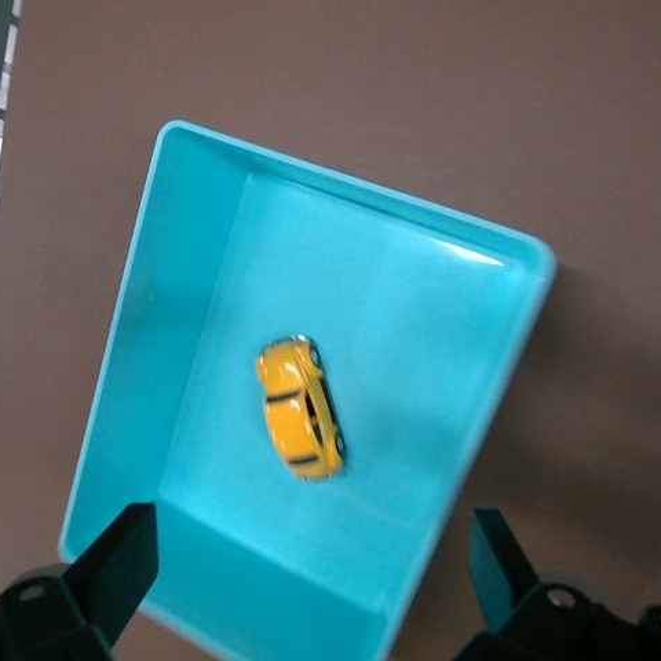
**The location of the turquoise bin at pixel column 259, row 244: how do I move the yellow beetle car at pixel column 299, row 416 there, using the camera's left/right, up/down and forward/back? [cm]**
left by 3.5; up by 13.0; forward by 3.6

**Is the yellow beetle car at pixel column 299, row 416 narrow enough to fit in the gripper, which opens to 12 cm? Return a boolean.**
true

